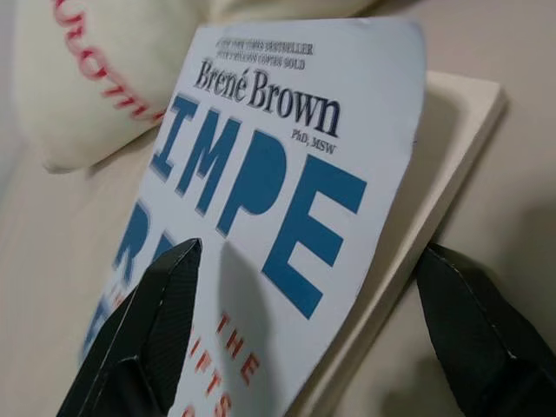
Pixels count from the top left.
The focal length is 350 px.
| more remote of the spot at pixel (493,200) and the spot at pixel (251,85) | The spot at pixel (251,85) |
| distance camera to the spot at pixel (484,178) | 95 mm |
| lens-to-spot at pixel (122,312) distance | 74 mm |
| the spot at pixel (241,268) distance from viewpoint | 119 mm |
| the spot at pixel (210,327) or the spot at pixel (473,100) in front | The spot at pixel (473,100) |
